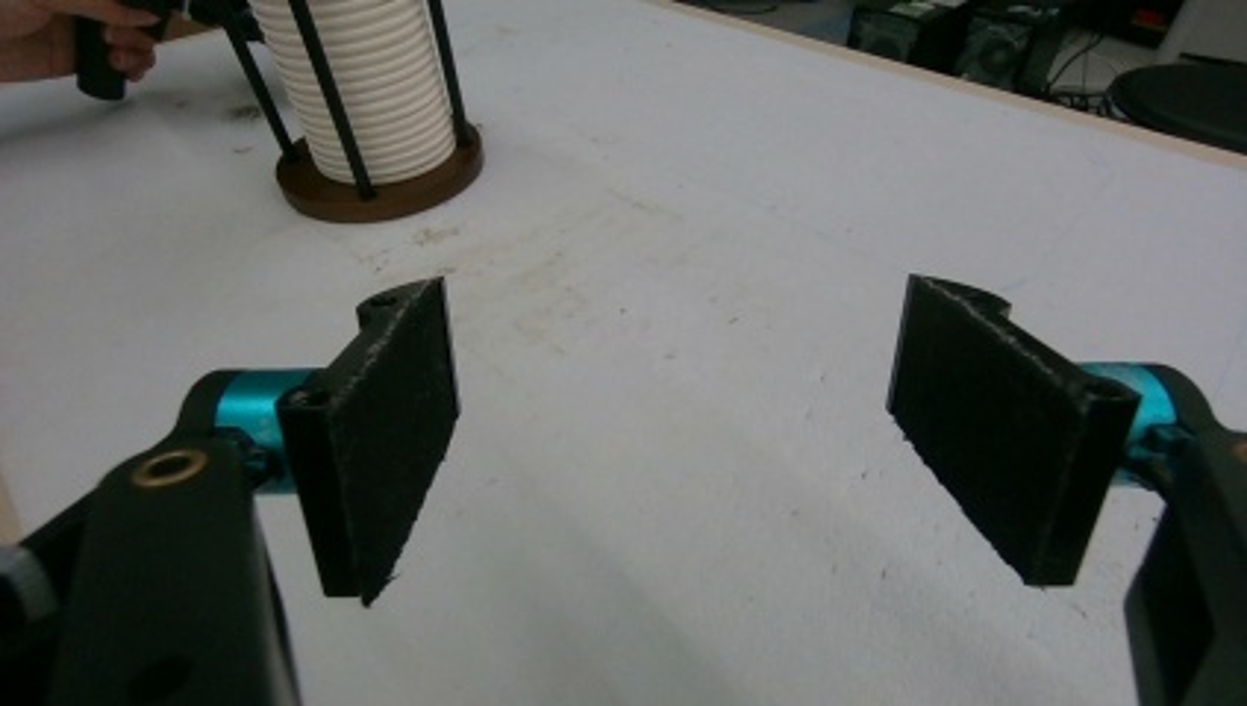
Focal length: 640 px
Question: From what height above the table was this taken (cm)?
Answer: Approximately 17.0cm.

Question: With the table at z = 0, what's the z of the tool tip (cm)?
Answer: Approximately 8.7cm.

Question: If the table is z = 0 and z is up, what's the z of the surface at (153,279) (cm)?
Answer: Approximately 0.0cm.

